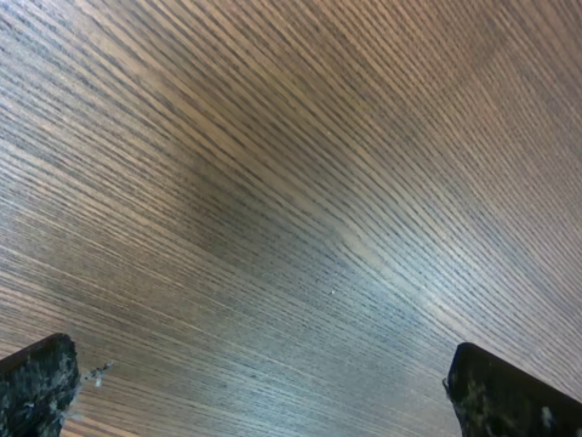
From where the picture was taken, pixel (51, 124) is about 0.113 meters away.
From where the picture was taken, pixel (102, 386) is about 0.156 meters away.
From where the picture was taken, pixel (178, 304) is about 0.151 meters away.
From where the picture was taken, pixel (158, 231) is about 0.136 meters away.
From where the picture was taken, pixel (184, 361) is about 0.163 meters away.
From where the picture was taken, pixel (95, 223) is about 0.129 meters away.
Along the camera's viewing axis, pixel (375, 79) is 0.138 meters out.
